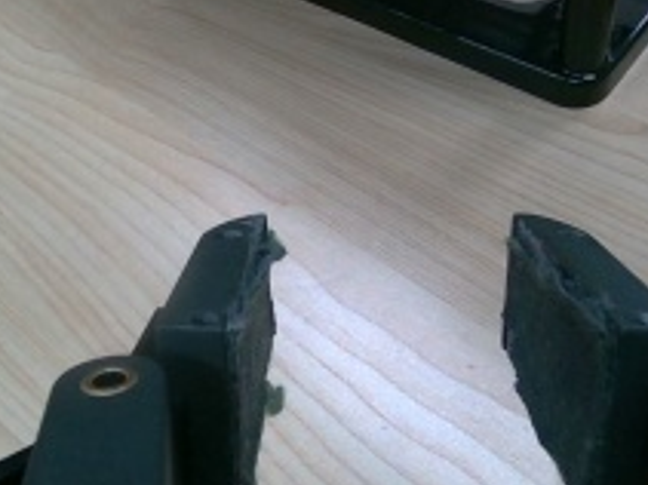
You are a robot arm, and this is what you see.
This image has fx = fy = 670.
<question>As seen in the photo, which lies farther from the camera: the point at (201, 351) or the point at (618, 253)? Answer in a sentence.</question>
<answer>Of the point at (201, 351) and the point at (618, 253), the more remote from the camera is the point at (618, 253).</answer>
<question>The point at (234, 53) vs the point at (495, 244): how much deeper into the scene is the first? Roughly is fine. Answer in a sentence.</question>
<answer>From the viewpoint, the point at (234, 53) is farther than the point at (495, 244) by approximately 7 centimeters.</answer>
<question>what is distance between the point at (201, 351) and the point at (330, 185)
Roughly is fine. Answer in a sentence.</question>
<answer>The Euclidean distance from the point at (201, 351) to the point at (330, 185) measures 17 centimeters.</answer>
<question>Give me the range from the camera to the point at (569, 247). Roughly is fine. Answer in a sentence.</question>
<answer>Seen from the camera, the point at (569, 247) lies at a depth of 9 centimeters.</answer>
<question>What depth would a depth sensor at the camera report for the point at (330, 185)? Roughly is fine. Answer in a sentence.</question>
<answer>From the lens, the point at (330, 185) is about 24 centimeters away.</answer>
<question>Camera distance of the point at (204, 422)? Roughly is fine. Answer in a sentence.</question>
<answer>The depth of the point at (204, 422) is 7 centimeters.</answer>
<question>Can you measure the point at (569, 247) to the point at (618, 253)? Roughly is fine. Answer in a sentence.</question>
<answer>The distance from the point at (569, 247) to the point at (618, 253) is 13 centimeters.</answer>
